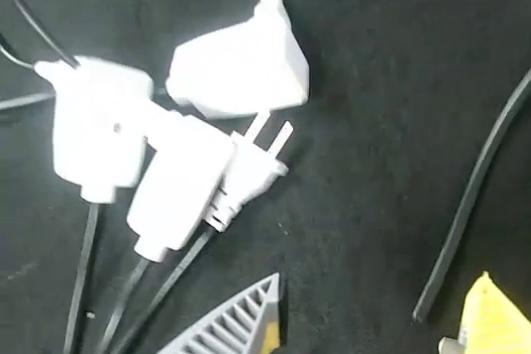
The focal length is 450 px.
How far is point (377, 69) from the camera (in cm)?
19.1
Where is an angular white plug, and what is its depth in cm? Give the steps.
Location: (239, 63)
Edges: (167, 89), (295, 39)
Size in pixels = √((295 − 167)² + (89 − 39)²) = 137 px
True size ≈ 5.8 cm
Distance = focal length × true size / size in pixels = 450 × 5.8 / 137 = 19.1 cm
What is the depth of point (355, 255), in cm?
18.0
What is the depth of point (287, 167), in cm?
19.3
